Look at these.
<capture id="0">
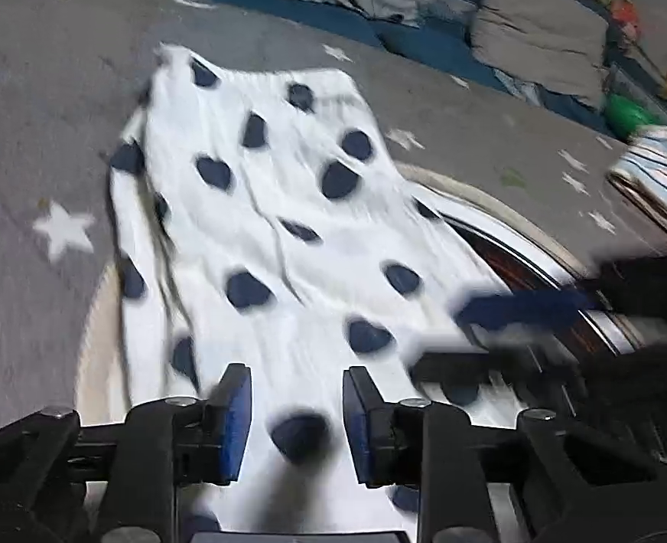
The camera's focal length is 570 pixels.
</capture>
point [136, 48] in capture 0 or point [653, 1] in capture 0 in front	Point [136, 48] in capture 0.
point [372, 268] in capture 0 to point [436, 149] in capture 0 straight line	161 millimeters.
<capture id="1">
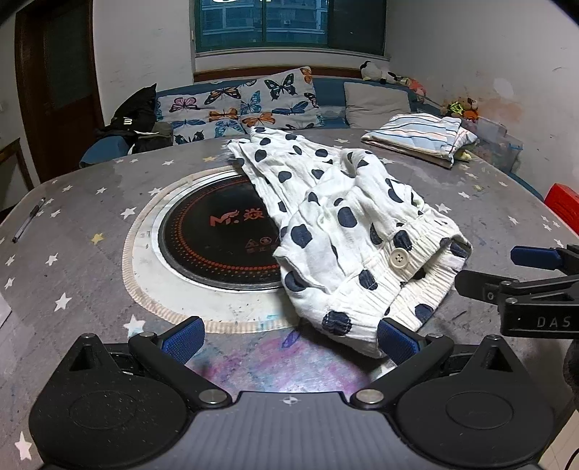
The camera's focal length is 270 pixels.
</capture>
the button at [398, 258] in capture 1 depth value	224 millimeters.
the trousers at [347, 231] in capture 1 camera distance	237 millimeters.
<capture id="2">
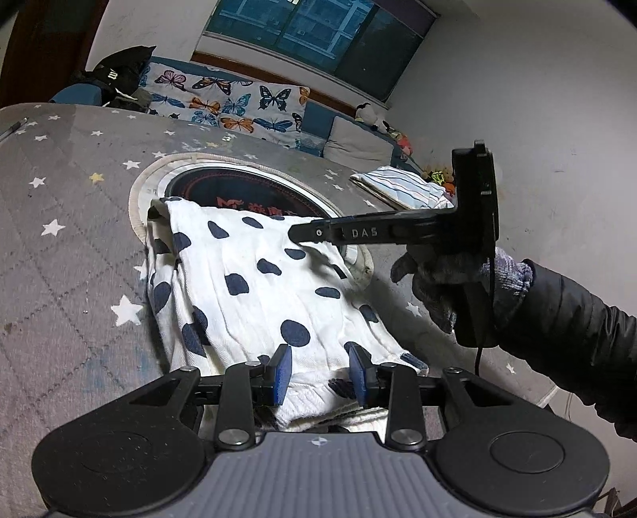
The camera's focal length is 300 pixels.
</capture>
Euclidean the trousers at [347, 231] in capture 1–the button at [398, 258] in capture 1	52 millimeters.
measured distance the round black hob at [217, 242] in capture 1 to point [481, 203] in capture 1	408 millimeters.
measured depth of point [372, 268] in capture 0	244 millimeters.
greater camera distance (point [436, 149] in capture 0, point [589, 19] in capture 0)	Point [589, 19] in capture 0.
